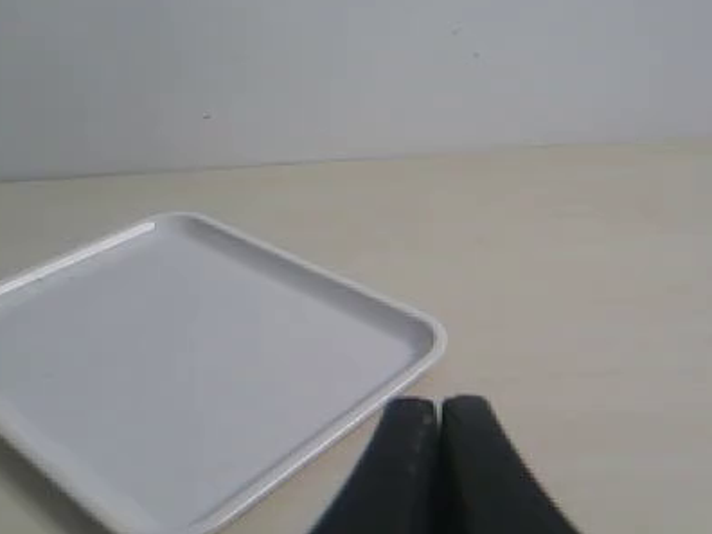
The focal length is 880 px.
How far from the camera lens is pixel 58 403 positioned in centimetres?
45.4

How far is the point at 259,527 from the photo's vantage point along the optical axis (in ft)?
1.235

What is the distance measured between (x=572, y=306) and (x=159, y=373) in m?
0.225

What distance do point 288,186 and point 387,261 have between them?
0.134 m

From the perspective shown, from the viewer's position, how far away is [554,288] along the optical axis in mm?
509

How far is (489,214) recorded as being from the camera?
0.591 meters

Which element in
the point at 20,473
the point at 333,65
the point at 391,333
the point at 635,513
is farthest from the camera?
the point at 333,65

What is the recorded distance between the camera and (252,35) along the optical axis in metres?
0.623

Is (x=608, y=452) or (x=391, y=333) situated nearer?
(x=608, y=452)

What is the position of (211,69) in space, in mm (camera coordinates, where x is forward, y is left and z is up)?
(638, 103, 141)

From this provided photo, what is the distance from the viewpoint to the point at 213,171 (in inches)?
26.67

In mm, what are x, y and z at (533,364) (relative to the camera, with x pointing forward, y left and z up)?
(451, -91, -50)

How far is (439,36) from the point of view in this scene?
0.626 meters

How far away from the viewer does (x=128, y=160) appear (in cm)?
67.8

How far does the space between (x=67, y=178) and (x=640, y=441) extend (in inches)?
18.38

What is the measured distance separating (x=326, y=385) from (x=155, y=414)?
3.22 inches

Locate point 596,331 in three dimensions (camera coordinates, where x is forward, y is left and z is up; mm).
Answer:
(471, -129, -35)

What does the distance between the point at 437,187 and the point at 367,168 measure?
6.5cm

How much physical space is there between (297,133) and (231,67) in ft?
0.226

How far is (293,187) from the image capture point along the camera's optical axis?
645 millimetres

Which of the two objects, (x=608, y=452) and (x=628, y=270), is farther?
(x=628, y=270)

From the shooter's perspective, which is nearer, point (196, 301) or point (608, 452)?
point (608, 452)

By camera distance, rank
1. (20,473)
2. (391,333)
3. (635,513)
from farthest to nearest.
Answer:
(391,333), (20,473), (635,513)
